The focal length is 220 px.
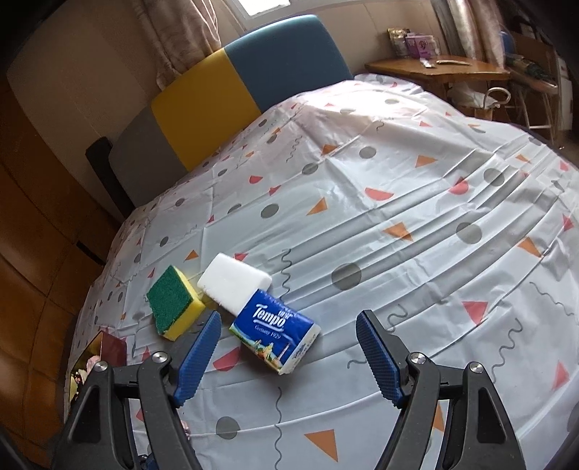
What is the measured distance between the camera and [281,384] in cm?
17.5

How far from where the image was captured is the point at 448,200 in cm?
20.3

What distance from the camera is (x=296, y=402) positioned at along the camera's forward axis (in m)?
0.16

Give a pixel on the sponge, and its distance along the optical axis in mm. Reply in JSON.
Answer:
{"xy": [176, 302], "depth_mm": 258}

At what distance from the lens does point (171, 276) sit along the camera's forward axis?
294mm

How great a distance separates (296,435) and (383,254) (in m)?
0.19

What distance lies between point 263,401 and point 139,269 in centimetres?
43.8

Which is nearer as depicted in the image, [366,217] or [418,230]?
[418,230]

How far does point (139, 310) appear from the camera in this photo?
33.3 centimetres

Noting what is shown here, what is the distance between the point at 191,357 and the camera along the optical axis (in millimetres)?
75

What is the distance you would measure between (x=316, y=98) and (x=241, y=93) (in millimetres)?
372

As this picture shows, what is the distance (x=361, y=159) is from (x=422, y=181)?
4.05 inches

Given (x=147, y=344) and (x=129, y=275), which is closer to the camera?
(x=147, y=344)

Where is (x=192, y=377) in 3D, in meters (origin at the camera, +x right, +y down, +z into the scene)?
(-0.038, 0.050, 0.072)

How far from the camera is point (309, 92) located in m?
0.50

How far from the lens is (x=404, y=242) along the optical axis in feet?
0.67

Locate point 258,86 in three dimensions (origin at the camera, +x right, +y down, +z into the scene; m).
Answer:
(-0.106, -0.587, 0.621)

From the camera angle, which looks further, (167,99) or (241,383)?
(167,99)

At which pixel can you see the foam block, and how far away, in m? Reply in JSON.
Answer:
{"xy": [235, 282], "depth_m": 0.247}

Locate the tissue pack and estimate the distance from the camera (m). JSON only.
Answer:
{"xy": [277, 333], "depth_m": 0.181}
